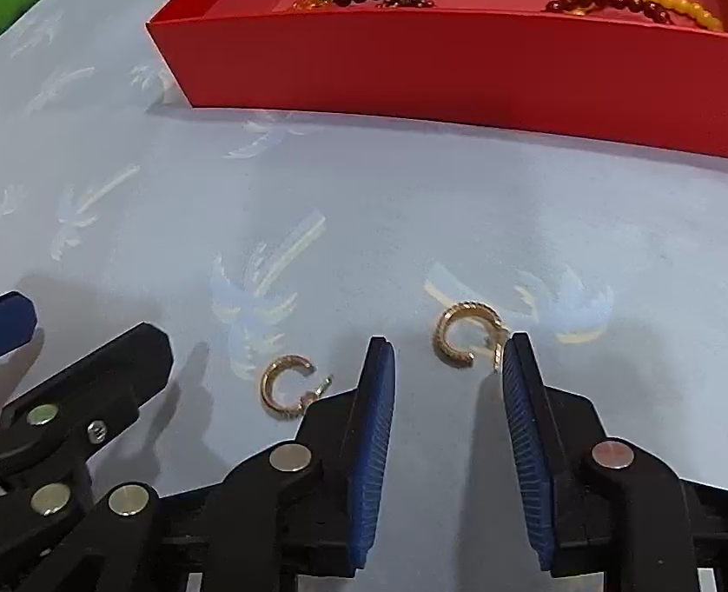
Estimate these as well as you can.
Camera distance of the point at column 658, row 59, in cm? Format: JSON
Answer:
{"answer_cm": 12.6}
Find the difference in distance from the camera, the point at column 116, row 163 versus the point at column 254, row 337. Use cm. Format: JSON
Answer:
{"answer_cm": 6.2}
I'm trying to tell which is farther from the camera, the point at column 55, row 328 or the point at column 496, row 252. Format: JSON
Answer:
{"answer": "point at column 55, row 328"}
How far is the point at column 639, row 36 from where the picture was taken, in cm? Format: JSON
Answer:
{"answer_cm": 12.2}
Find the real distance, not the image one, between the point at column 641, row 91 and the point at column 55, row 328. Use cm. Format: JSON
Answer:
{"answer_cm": 22.1}
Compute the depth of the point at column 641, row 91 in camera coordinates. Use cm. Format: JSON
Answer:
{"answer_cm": 13.9}
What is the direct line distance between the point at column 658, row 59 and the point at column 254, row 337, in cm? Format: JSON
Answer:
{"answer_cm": 14.4}
